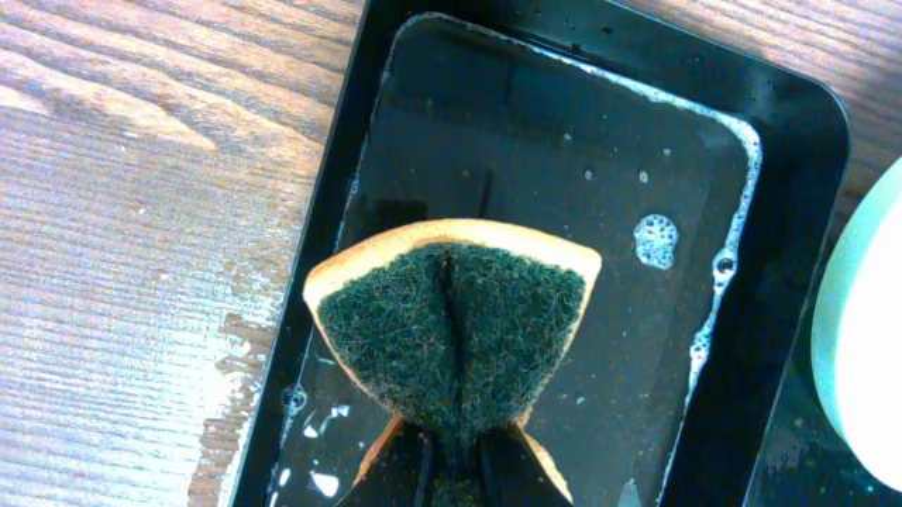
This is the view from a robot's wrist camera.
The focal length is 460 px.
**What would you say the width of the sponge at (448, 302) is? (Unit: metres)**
0.045 m

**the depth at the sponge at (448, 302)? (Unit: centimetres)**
8.4 cm

